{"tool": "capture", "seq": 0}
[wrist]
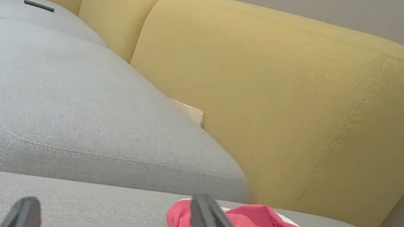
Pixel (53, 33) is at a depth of 134.5 centimeters.
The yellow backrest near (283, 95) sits 91.3 centimeters from the camera.
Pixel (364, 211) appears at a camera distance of 90.7 centimeters.
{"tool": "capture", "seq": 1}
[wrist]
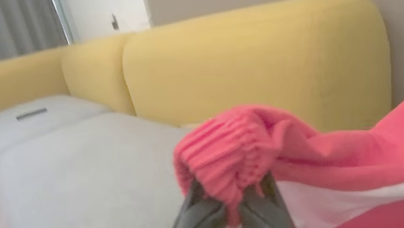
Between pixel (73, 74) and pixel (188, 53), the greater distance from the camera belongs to pixel (73, 74).
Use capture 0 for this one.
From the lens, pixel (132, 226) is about 37.7 centimeters away.
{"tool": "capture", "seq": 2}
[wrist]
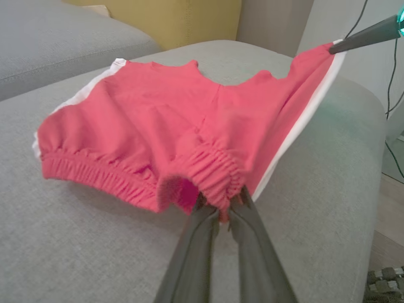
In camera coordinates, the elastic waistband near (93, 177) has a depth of 15.1 centimeters.
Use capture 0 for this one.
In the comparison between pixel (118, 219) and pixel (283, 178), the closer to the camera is pixel (118, 219).
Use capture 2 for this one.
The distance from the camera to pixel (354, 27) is 73.0 centimeters.
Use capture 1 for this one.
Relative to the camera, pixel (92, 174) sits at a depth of 87.1 centimeters.
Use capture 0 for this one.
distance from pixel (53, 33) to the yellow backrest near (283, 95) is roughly 86.1 centimeters
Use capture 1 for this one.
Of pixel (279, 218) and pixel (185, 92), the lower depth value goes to pixel (279, 218).
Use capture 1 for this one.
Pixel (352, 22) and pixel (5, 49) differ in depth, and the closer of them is pixel (352, 22).
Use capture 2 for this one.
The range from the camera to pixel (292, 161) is 23.2 centimeters.
